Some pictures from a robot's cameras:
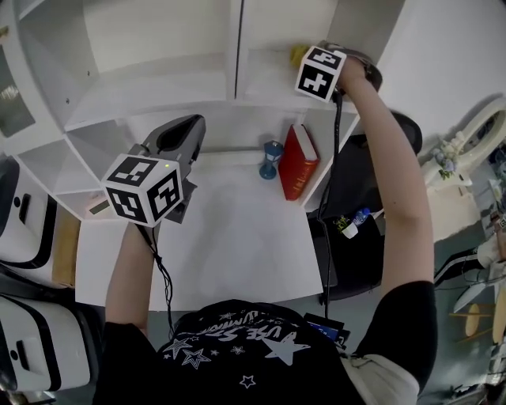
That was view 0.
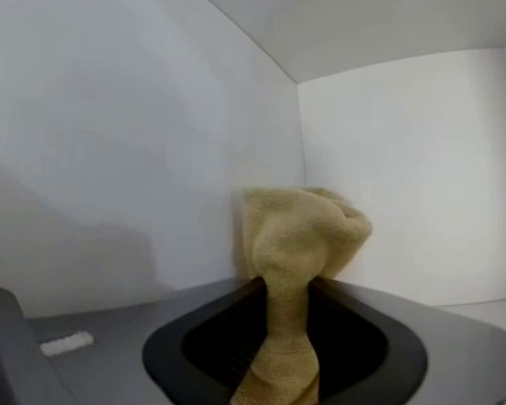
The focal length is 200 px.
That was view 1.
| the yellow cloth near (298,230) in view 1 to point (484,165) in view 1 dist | 19 centimetres |
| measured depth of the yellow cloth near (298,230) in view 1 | 10 centimetres |
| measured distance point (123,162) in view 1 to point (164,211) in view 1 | 3 centimetres |
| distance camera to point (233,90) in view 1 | 12 centimetres |
